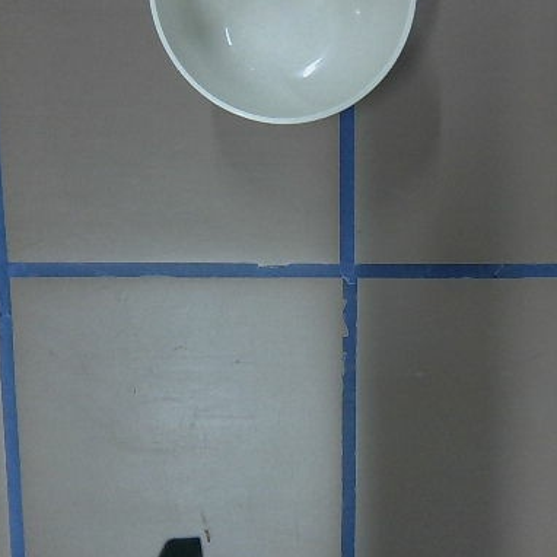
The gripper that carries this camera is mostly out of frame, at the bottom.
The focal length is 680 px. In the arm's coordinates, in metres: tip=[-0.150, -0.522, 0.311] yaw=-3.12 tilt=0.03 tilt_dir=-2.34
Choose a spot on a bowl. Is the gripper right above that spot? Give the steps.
Bowl: pixel (283, 37)
Spot straight below the gripper: (364, 347)
Gap right in the image ≈ -0.049 m
Gap up in the image ≈ 0.210 m
Image right, in the arm's axes = (cos(yaw), sin(yaw)) = (cos(-3.12), sin(-3.12)) = (-1.000, -0.022)
Image up, in the arm's axes = (-sin(yaw), cos(yaw)) = (0.022, -1.000)
Move = gap right * image right + gap up * image up = -0.049 * (-1.000, -0.022) + 0.210 * (0.022, -1.000) = (0.054, -0.209) m
New position = tip + move = (-0.150, -0.522) + (0.054, -0.209) = (-0.096, -0.731) m
Distance to move = sqrt(0.054^2 + (-0.209)^2) = 0.216 m
Lined up (within 0.02 m)? 0.216 >= 0.02, so no
